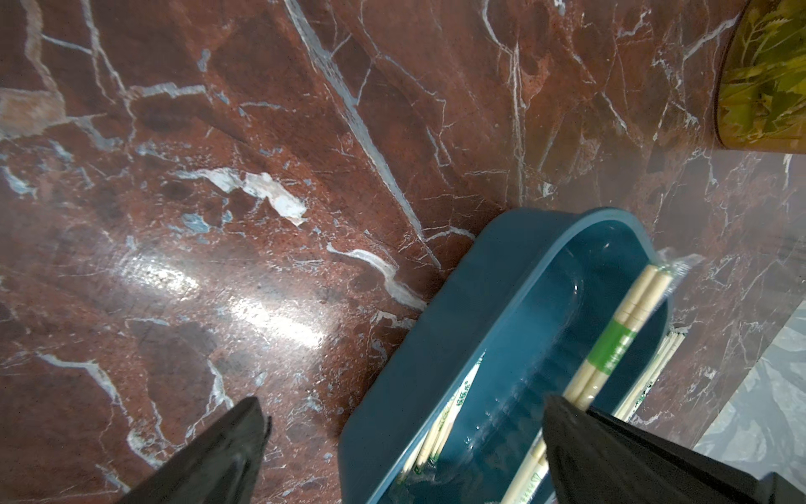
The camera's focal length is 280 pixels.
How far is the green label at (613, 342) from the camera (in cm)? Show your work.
Real size ≈ 2.3 cm
Endpoints: (597, 368), (624, 326)
Apparent size = √((624 − 597)² + (368 − 326)²) = 50 px
Depth = focal length × real size / apparent size = 280 × 2.3 / 50 = 12.9 cm
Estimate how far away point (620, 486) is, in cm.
6.1
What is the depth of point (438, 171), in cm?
16.9
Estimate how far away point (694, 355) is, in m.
0.421
